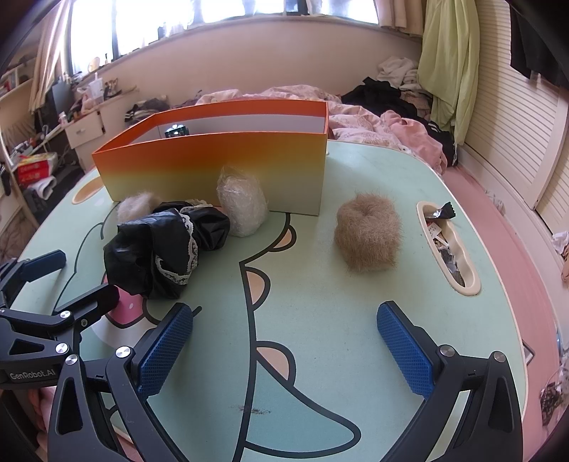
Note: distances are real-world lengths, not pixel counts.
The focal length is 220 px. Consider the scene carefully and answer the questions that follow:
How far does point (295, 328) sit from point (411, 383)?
0.218 feet

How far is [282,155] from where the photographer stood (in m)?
0.14

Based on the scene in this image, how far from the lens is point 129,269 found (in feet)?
0.31

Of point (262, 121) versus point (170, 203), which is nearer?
point (170, 203)

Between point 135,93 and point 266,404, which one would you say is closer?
point 266,404

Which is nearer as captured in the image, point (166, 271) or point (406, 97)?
point (166, 271)

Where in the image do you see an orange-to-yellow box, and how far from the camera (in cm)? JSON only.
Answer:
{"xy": [213, 167], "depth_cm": 15.2}

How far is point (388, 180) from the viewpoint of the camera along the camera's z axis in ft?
0.71

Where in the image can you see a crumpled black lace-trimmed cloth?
(167, 245)

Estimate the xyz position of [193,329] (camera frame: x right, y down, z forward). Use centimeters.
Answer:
(-5.0, 4.9, 11.0)

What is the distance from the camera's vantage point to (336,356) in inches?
3.93

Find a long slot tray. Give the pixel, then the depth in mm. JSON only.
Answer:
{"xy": [448, 245], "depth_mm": 160}

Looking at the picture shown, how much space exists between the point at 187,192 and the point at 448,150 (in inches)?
38.30

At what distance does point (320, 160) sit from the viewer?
0.14 metres

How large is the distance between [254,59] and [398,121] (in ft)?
3.09

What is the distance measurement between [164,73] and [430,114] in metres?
1.58

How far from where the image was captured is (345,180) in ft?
0.70

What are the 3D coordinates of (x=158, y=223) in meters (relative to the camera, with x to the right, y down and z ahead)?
(-0.067, -0.011, 0.104)

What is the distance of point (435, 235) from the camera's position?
0.17 meters

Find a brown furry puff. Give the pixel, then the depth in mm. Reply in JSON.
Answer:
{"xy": [368, 233], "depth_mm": 120}

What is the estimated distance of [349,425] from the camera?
7.4 cm
